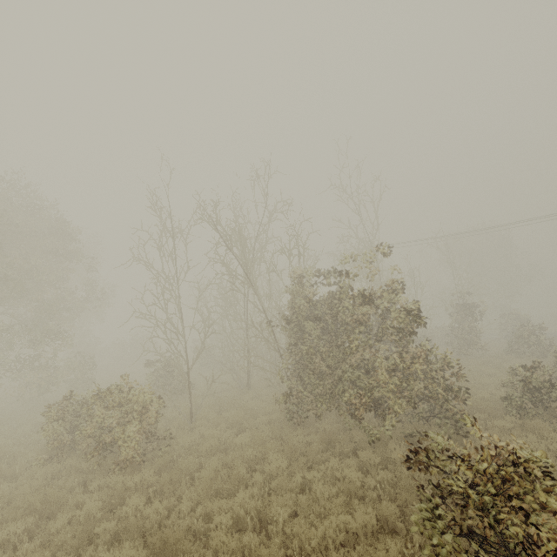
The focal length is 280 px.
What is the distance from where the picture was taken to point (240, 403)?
45.4 feet

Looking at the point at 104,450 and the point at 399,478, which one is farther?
the point at 104,450

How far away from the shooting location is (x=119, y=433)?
27.0 ft

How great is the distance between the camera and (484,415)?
10.5m

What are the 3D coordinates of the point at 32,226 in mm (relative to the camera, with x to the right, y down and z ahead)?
(-16263, -3425, 18422)

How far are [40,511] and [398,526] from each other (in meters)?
8.59

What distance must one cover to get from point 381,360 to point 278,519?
4767mm

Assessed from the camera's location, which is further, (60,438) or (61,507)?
(60,438)

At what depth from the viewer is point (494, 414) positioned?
1065 centimetres

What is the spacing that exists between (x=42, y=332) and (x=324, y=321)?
675 inches

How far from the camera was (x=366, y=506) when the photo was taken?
20.5ft

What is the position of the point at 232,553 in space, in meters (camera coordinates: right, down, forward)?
(-0.88, 5.27, 5.35)

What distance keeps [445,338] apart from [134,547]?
100 ft

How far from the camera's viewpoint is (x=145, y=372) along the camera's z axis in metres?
26.6

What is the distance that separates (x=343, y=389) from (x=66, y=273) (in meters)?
17.5

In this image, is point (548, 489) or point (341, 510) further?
point (341, 510)

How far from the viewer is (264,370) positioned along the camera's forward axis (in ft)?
41.3

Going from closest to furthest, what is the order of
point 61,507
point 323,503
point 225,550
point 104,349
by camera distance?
1. point 225,550
2. point 323,503
3. point 61,507
4. point 104,349

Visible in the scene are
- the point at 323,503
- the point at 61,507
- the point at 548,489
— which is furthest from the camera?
the point at 61,507

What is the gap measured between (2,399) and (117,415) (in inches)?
728

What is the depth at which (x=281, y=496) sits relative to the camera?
6.79m

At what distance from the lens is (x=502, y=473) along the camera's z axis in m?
3.82

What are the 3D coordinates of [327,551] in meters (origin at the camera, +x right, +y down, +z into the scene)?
(0.90, 4.99, 5.10)
